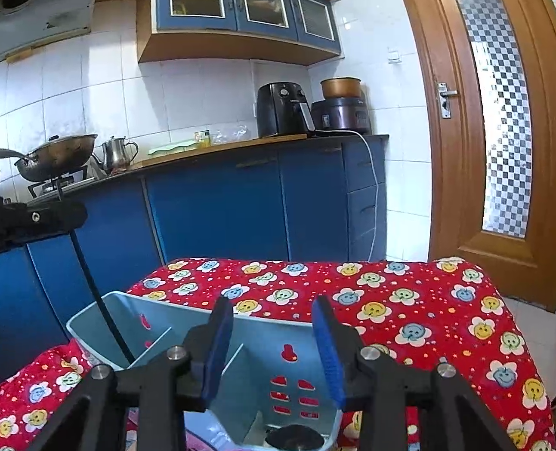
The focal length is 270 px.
How far does the camera sit from the point at column 258, row 235 in metres? Answer in a sentence.
Along the camera's viewing axis, the point at column 258, row 235 is 0.929 meters out.
depth from camera for the point at column 372, row 380
Give it in metres. Answer in a sentence.
The distance between the lens and the point at column 372, row 380 is 0.065 meters.
Please tell me the depth of the point at column 314, row 176 as seen from the camera. Give it in metres. Answer in a sentence.
The estimated depth of the point at column 314, row 176 from the camera is 1.061 meters.
Farther one, the point at column 272, row 121 or the point at column 161, row 204? Answer in a sentence.
Between the point at column 272, row 121 and the point at column 161, row 204, the one lying at greater depth is the point at column 272, row 121.
From the camera, how far is the point at column 434, row 204 in metres? Answer in a sentence.
In camera coordinates, the point at column 434, row 204 has a depth of 1.220 meters.
How far apart are the point at column 258, row 235 and the point at column 323, row 85 in real space, point to point in metres? Answer in a sentence.
The distance from the point at column 258, row 235 to the point at column 323, row 85 is 0.956 meters.
What distance is there between the point at column 272, row 121 and the point at column 161, row 204 in metres? Answer in a sentence.
As the crow flies, the point at column 272, row 121 to the point at column 161, row 204 is 0.698 meters.
How much distance separates the camera from the point at column 323, row 85 in metres? Answer in a sentence.
The point at column 323, row 85 appears at a camera distance of 1.310 meters.
